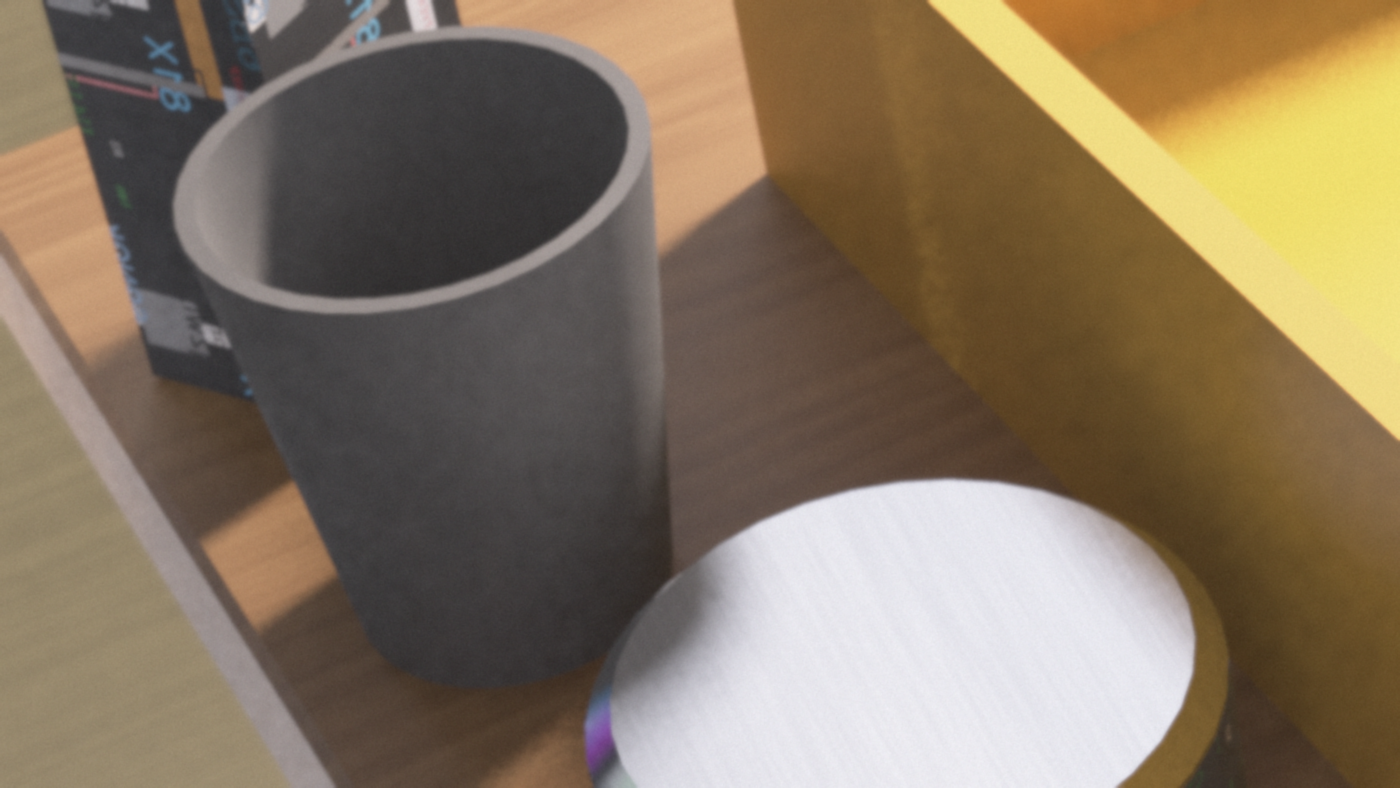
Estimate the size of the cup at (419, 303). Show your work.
Physical span ~ 9.3 cm
Edges: (405, 33), (439, 683)
Span in pixels = sqrt((439 - 405)**2 + (683 - 33)**2) = 651 px
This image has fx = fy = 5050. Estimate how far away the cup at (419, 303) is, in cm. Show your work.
Distance from the camera = focal length * physical span / span in pixels = 5050 * 9.3 / 651 = 72.1 cm
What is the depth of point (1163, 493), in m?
0.701
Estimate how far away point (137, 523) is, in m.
0.807
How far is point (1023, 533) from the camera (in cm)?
67.6
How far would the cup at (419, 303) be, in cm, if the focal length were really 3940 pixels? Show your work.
Distance from the camera = focal length * physical span / span in pixels = 3940 * 9.3 / 651 = 56.3 cm
